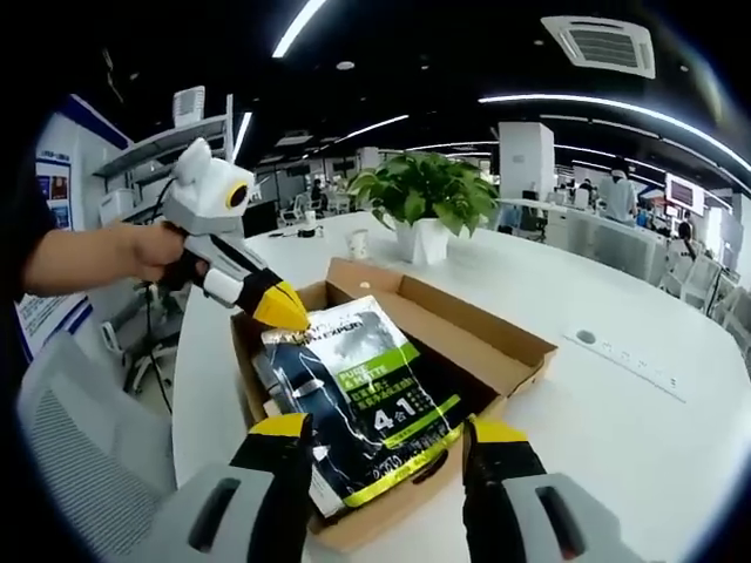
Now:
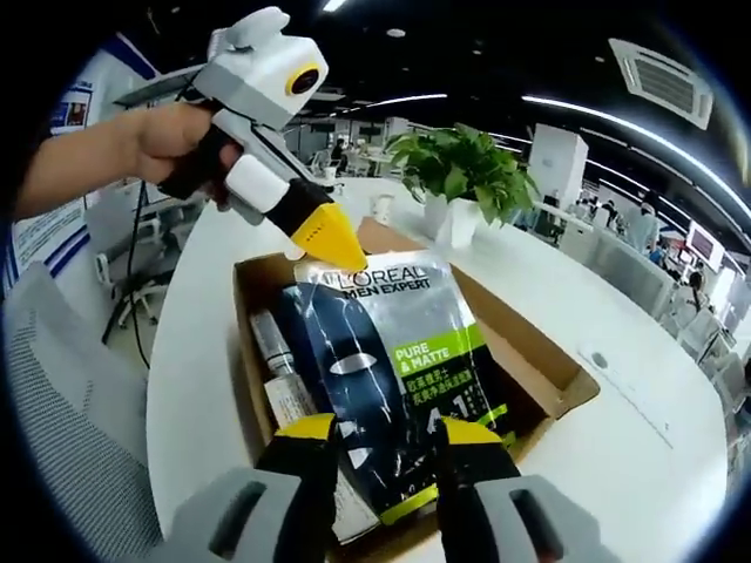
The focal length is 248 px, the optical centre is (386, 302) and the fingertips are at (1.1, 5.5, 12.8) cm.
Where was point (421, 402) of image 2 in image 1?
[366, 407]
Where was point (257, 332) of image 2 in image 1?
[258, 369]
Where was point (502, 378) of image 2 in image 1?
[455, 369]
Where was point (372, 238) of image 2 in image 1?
[343, 275]
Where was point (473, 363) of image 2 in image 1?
[412, 371]
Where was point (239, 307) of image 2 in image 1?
[239, 352]
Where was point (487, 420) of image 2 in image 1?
[436, 414]
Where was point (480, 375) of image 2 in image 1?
[420, 380]
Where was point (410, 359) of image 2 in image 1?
[352, 378]
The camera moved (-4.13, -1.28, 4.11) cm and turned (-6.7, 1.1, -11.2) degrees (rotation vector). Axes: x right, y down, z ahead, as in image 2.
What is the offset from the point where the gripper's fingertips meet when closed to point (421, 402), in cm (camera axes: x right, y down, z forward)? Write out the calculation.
Match in image 1: (366, 407)
Lens distortion: too large to triangulate
Depth by eye ≈ 13.3 cm
Right of the camera ≈ 2.0 cm
Down from the camera ≈ 5.8 cm
Offset = (right, down, depth) − fingertips = (2.0, 5.8, 13.3) − (1.1, 5.5, 12.8) = (0.9, 0.3, 0.5) cm
Between the fingers? maybe
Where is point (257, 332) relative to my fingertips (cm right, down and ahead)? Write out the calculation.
Match in image 1: (258, 369)
Lens distortion: too large to triangulate
Depth by eye ≈ 23.5 cm
Right of the camera ≈ -13.6 cm
Down from the camera ≈ 3.2 cm
Offset = (right, down, depth) − fingertips = (-13.6, 3.2, 23.5) − (1.1, 5.5, 12.8) = (-14.7, -2.3, 10.7) cm
Between the fingers? no
